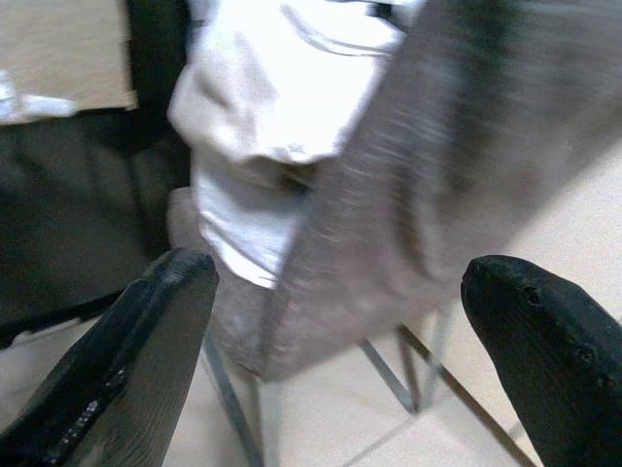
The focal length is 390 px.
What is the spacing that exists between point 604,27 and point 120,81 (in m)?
0.734

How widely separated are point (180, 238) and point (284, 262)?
0.317m

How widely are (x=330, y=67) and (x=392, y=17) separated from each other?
75mm

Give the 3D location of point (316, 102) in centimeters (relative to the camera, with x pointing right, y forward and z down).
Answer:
(0.4, 31.7, -10.2)

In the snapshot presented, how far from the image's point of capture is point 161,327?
0.069 meters

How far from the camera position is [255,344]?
1.499ft

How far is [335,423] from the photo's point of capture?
2.588 feet

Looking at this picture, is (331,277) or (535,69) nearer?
(535,69)

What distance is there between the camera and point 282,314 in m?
0.380

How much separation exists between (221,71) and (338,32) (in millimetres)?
121

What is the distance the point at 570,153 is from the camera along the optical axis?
9.57 inches

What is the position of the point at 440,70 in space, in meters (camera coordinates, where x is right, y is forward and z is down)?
(0.063, 0.192, -0.077)

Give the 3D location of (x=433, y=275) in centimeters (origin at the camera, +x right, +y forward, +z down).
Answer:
(12.5, 40.2, 4.8)

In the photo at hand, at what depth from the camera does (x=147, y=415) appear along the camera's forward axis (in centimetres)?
6.5

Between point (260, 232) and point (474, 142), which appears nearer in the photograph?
point (474, 142)

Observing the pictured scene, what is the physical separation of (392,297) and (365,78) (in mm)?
221

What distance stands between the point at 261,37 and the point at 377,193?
191 mm

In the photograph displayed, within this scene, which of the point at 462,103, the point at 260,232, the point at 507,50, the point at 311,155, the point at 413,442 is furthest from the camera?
the point at 413,442

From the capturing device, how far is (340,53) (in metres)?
0.329

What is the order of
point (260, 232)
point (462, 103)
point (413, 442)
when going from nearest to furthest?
1. point (462, 103)
2. point (260, 232)
3. point (413, 442)

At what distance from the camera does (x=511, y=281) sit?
80 mm

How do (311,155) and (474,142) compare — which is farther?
(311,155)

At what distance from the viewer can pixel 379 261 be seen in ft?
1.098
